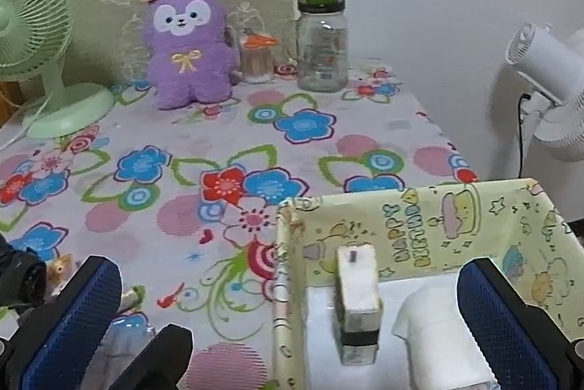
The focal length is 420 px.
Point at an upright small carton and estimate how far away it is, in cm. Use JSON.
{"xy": [359, 302], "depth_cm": 22.2}
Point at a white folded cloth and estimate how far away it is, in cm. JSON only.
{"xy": [440, 336], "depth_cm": 23.7}
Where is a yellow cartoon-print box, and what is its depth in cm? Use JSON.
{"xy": [547, 228], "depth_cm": 24.3}
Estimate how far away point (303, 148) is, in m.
0.51
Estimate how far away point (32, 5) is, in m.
0.44
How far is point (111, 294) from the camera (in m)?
0.10
